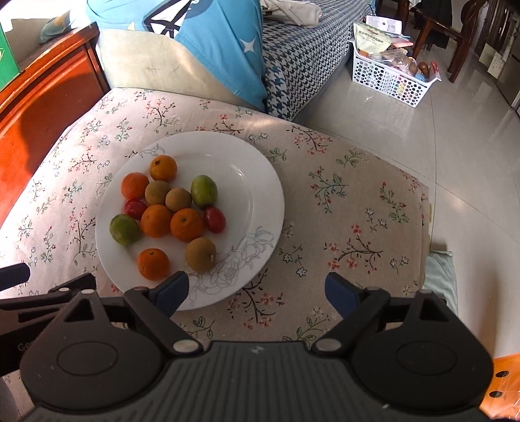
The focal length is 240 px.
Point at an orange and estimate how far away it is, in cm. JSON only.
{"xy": [187, 224], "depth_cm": 20.5}
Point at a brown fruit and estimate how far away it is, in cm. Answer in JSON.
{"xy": [201, 251], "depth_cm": 19.5}
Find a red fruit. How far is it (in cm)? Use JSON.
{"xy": [214, 217], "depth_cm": 21.6}
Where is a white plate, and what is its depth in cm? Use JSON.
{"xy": [252, 204], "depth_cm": 23.6}
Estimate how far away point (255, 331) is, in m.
0.19
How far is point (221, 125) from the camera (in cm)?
29.4
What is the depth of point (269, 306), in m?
0.20
